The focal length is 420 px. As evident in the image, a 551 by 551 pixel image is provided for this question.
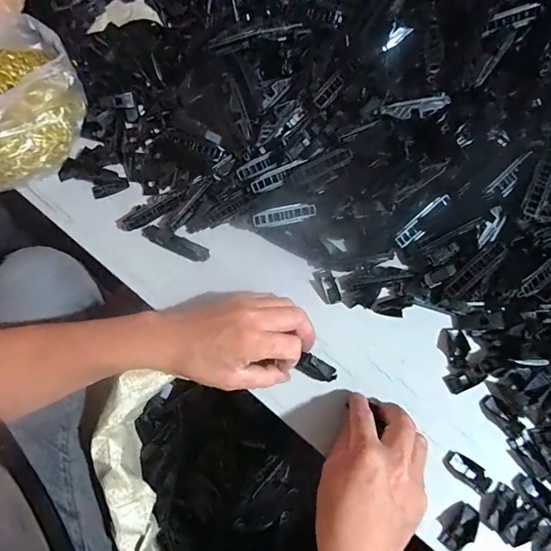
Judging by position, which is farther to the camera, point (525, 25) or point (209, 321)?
point (525, 25)

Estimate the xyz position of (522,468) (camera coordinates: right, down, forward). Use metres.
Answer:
(0.238, 0.186, 0.402)

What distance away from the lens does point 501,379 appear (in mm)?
428

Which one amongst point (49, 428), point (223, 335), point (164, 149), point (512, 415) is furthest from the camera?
point (164, 149)

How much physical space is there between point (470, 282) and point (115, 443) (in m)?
0.427

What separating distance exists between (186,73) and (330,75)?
7.50 inches

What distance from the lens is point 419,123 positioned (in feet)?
1.507

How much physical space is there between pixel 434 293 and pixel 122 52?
0.500 m

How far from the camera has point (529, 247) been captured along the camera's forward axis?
1.457ft

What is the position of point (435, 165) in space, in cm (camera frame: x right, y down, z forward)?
(17.5, -12.0, 45.6)

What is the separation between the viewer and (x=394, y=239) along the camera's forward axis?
456 mm

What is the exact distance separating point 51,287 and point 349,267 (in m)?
0.344

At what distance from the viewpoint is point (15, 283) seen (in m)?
0.471

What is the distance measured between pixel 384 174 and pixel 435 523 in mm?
354

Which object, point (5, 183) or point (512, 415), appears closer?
point (512, 415)

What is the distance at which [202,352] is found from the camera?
380 millimetres

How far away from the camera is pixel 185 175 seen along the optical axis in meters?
0.509

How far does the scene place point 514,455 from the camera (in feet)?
1.335

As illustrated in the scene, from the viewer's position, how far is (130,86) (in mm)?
555

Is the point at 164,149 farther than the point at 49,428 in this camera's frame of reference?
Yes

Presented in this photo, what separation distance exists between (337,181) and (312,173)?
3.0cm

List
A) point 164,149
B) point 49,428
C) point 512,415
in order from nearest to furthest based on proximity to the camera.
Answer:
point 512,415, point 49,428, point 164,149

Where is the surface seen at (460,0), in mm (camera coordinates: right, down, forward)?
(202, -301, 456)
